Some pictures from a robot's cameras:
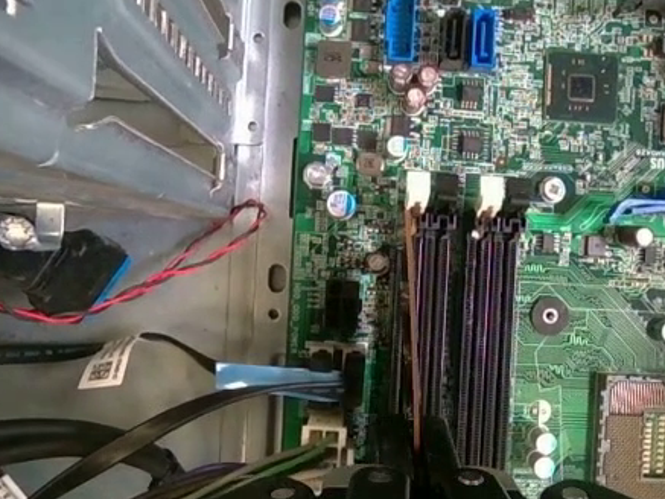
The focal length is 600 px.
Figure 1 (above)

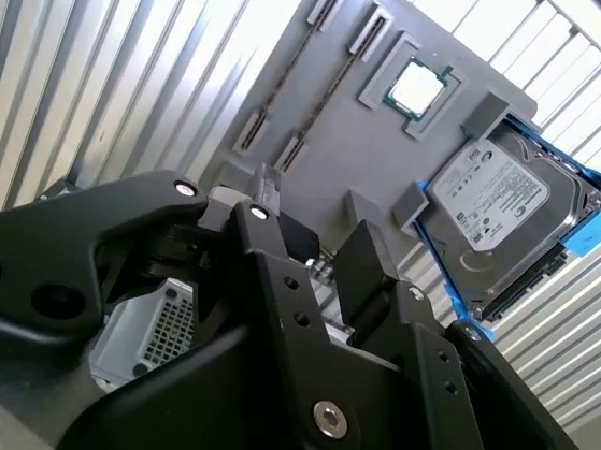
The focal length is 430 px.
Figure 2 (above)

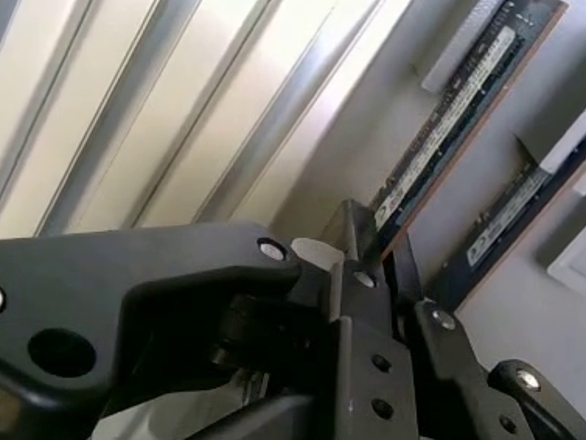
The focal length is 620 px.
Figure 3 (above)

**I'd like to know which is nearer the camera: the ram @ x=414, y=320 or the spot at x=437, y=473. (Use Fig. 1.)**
The spot at x=437, y=473 is nearer.

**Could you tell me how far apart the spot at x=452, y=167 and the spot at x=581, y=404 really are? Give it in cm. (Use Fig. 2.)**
roughly 40.7 cm

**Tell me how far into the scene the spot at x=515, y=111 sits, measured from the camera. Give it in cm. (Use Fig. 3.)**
It's about 16.6 cm away.

